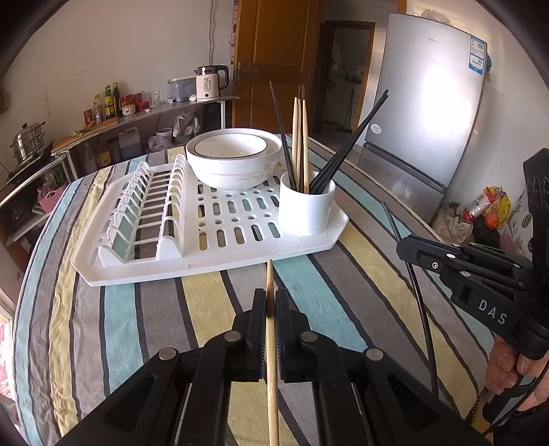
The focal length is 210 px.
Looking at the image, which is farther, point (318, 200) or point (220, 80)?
point (220, 80)

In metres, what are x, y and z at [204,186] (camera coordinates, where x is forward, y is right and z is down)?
(0.344, -0.116, -0.093)

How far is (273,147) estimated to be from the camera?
1.037 ft

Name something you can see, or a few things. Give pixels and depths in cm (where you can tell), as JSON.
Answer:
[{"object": "worktop", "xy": [103, 343]}, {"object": "drying rack", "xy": [192, 260], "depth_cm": 22.4}, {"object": "striped tablecloth", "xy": [137, 326], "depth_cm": 16.9}, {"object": "fridge", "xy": [429, 113], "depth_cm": 58.0}, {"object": "cup", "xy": [305, 213], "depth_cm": 24.2}, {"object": "bowls", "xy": [233, 171], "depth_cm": 27.0}]

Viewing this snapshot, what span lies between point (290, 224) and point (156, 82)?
1598 mm

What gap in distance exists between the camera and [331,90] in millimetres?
2741

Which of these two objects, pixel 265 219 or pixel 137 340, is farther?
pixel 265 219

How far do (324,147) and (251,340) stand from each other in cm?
58.9

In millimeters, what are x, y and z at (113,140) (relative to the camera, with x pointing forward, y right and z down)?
(1021, -1086, -685)

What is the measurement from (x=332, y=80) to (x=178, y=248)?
3.75 metres

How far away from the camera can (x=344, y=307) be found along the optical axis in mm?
208

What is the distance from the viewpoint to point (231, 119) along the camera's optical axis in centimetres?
135.2

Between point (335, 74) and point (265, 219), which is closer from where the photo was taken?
point (265, 219)

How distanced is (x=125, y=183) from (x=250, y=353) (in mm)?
429

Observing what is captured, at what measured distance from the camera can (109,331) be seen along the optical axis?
6.16 inches

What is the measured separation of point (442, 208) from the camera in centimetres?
88.6

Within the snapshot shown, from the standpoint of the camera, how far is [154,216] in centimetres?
28.0

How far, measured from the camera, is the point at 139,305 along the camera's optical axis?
0.607 feet
